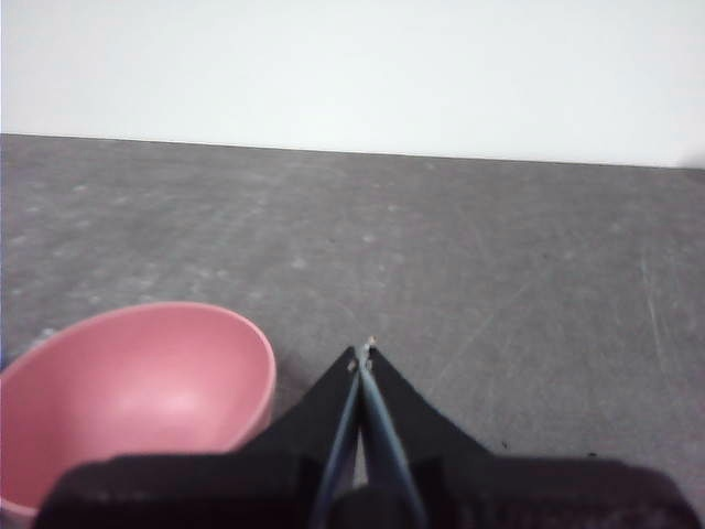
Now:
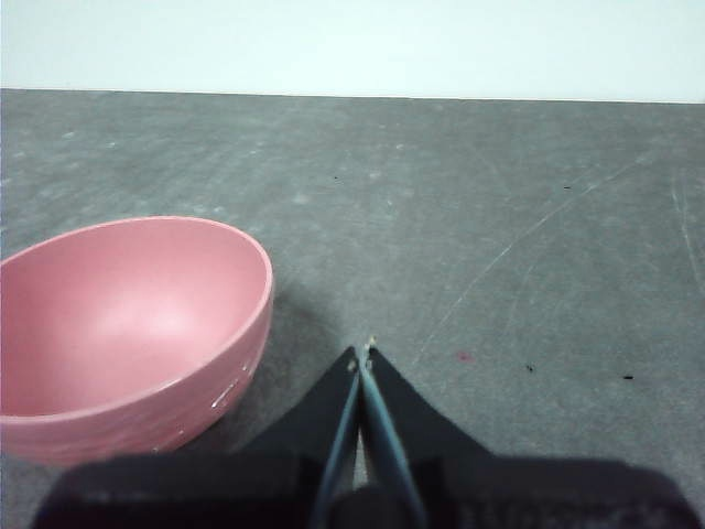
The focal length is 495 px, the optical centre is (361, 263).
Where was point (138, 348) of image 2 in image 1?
[150, 422]
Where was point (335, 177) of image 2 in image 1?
[331, 240]
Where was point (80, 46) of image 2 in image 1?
[91, 99]
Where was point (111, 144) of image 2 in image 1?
[121, 201]
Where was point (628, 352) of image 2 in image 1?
[593, 429]
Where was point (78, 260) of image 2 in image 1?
[100, 342]
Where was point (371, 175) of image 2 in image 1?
[365, 239]
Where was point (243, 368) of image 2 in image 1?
hidden
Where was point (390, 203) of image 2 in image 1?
[382, 269]
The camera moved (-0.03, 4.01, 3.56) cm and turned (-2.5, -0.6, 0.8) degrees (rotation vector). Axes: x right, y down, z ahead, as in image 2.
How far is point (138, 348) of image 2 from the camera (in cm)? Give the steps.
Match in image 1: (150, 422)
Lens distortion: small
Corrected for the turn = (150, 422) rotated by (2.5, 0.6, -0.8) degrees = (161, 401)
Disparity in y = 401 − 348 = 53 px
Pixels from centre = 401 − 263 = 138 px
Depth = (focal length × move down − pixels from centre × move ahead) / disparity = (495 × 4.01 − 138 × 3.56) / 53 = (1984.95 − 491.28) / 53 = 1493.67 / 53 = 28.2 cm
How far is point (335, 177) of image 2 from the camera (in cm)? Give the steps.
Match in image 1: (331, 240)
Lens distortion: small
Corrected for the turn = (331, 240) rotated by (2.5, 0.6, -0.8) degrees = (336, 219)
Disparity in y = 219 − 177 = 42 px
Pixels from centre = 219 − 263 = -44 px
Depth = (focal length × move down − pixels from centre × move ahead) / disparity = (495 × 4.01 − (-44) × 3.56) / 42 = (1984.95 − (-156.64)) / 42 = 2141.59 / 42 = 51.0 cm
